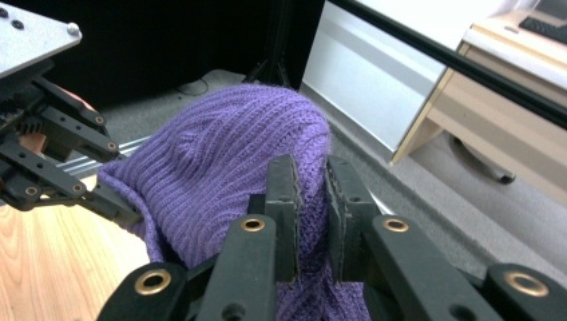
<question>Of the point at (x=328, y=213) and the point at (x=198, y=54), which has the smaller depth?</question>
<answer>The point at (x=328, y=213).</answer>
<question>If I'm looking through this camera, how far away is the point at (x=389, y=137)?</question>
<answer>1.5 meters.</answer>
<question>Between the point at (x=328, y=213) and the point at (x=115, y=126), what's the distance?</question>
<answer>1.6 meters.</answer>
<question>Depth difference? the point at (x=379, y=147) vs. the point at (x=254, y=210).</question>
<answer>1.5 meters.</answer>
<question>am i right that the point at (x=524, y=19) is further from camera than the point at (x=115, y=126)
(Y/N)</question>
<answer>N.</answer>
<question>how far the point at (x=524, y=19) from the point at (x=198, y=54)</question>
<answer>1.4 meters.</answer>
